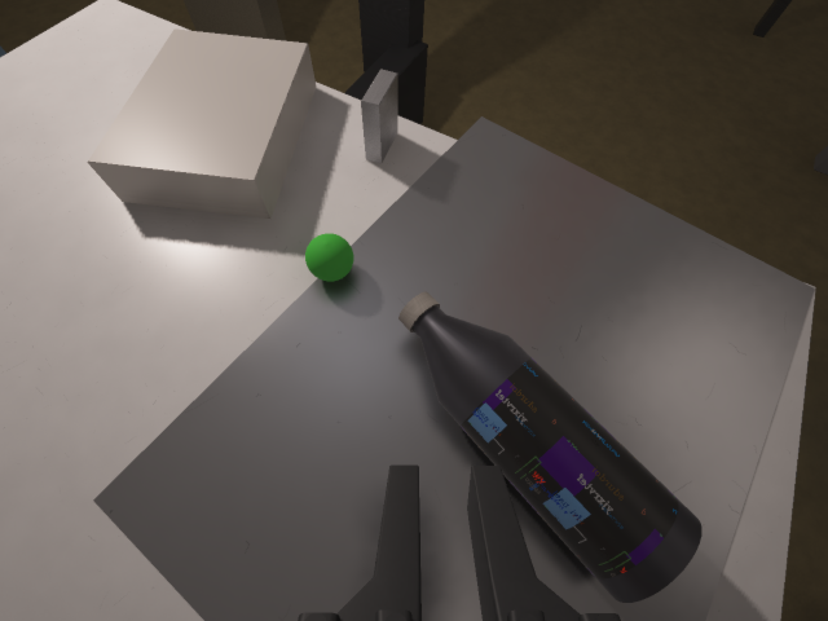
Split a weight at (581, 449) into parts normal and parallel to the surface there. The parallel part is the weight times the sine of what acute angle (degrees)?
2°
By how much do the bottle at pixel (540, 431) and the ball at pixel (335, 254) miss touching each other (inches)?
2.6 in
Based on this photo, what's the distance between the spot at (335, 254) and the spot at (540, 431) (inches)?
7.8 in
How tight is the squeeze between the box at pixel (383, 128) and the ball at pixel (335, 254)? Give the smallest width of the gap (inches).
4.5 in
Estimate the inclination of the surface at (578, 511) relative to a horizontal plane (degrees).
42°
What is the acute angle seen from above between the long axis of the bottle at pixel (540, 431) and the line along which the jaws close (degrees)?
49°
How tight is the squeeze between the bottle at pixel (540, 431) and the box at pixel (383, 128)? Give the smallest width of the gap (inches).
6.9 in
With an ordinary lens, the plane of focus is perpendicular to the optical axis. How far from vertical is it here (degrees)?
64°
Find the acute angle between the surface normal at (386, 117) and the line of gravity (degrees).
90°
